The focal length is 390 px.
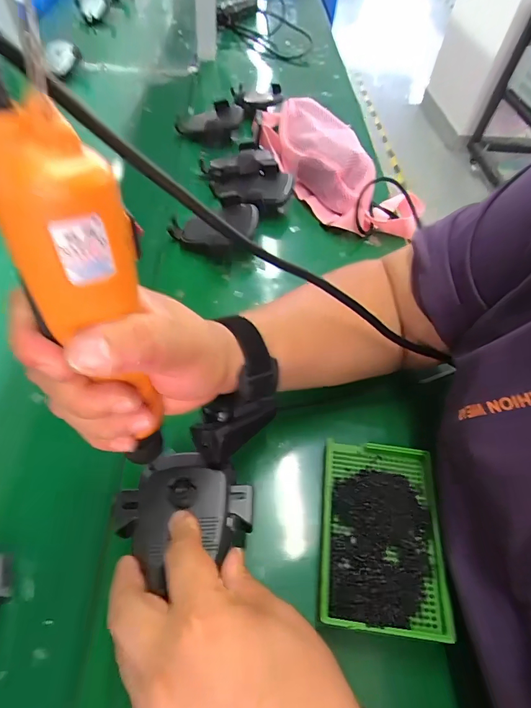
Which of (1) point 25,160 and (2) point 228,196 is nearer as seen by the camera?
(1) point 25,160

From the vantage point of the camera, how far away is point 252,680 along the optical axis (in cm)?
16.5

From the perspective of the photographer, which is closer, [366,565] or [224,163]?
[366,565]

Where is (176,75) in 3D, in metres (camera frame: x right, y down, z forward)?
(-0.195, -0.609, 0.844)

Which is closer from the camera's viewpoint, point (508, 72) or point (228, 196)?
point (228, 196)

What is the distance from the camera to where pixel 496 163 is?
2124 mm

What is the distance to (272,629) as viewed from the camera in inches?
7.31

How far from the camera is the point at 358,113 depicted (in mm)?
885

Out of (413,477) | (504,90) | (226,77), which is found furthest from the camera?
(504,90)

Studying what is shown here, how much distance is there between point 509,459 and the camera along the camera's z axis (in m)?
0.225

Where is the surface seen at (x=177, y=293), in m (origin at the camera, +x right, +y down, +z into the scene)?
(-0.108, -0.075, 0.477)

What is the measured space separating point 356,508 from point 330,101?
2.801ft

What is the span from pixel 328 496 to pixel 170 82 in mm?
900

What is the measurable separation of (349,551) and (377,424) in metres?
0.128

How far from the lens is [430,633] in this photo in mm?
263

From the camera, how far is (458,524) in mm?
281

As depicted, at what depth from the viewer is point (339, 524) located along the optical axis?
1.016 feet

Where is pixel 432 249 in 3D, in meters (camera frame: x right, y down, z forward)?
(0.128, -0.080, 0.297)

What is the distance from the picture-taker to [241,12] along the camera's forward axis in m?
1.039

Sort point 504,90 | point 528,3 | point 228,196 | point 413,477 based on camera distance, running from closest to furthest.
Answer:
point 413,477
point 228,196
point 528,3
point 504,90

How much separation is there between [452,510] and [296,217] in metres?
0.436

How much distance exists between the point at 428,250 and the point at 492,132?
7.409 feet

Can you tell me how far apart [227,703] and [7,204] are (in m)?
0.208
